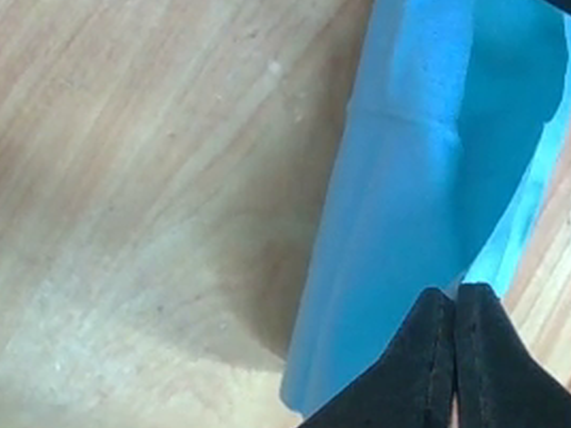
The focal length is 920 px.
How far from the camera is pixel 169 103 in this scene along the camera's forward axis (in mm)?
188

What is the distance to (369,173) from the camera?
0.598 ft

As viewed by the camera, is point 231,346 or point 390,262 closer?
point 390,262

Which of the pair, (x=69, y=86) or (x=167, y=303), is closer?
(x=69, y=86)

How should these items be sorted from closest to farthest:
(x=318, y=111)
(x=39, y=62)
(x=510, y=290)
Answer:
1. (x=39, y=62)
2. (x=318, y=111)
3. (x=510, y=290)

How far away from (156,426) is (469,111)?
96 millimetres

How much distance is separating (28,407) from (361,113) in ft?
0.291

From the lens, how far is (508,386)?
0.095 metres

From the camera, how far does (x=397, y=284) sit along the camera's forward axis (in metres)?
0.180

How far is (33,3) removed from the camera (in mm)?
174

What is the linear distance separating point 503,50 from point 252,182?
0.061 metres

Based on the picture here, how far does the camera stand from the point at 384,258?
18.0 cm

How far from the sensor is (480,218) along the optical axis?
0.603 ft

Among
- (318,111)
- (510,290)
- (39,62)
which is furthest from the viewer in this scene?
(510,290)

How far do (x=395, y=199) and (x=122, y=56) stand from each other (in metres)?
0.059

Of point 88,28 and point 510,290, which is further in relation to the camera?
point 510,290

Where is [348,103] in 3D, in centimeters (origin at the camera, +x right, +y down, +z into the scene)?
(1.4, -2.4, 20.2)

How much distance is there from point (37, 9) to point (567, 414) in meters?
0.126

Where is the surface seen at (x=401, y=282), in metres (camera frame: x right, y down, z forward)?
(0.023, 0.013, 0.180)

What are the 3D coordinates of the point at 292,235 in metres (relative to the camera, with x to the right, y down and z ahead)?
(0.002, 0.005, 0.208)

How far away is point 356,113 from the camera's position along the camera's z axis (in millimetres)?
188

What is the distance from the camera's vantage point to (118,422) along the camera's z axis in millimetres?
206

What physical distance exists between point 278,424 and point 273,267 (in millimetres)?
40
